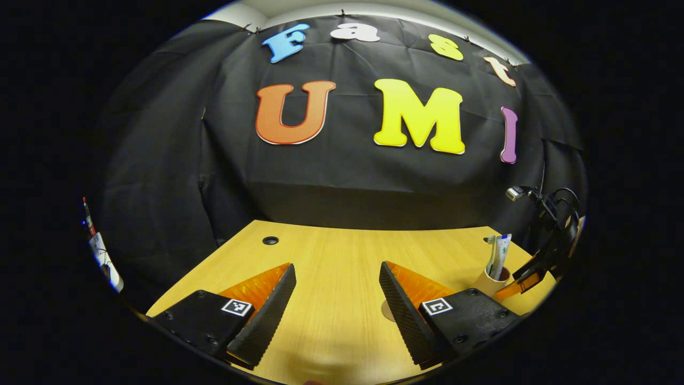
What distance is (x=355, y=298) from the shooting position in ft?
1.004

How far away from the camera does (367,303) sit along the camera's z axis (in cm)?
29.0

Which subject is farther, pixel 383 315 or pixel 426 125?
pixel 426 125

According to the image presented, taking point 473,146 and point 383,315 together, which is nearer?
point 383,315

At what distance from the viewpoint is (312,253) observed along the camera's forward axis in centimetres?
47.4

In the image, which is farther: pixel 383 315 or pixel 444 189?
pixel 444 189

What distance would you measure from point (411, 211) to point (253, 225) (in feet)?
2.044

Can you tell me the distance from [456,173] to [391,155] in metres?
0.268

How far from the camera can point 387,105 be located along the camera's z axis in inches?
19.06

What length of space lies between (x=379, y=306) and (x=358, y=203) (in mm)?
392

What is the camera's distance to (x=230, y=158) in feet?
1.822

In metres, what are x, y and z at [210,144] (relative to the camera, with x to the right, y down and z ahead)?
(-0.537, -0.242, 0.514)

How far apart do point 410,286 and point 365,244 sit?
1.494ft

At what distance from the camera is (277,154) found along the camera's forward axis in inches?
22.08

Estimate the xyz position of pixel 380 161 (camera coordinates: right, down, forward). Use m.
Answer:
(0.127, -0.131, 0.541)

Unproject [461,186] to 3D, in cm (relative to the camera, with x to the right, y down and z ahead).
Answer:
(46.0, -4.4, 54.2)

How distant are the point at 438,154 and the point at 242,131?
73.0 cm

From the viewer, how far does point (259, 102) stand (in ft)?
1.672

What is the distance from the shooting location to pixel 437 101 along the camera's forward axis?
455 mm

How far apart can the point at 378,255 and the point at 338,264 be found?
126mm

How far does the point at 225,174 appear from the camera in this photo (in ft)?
1.923
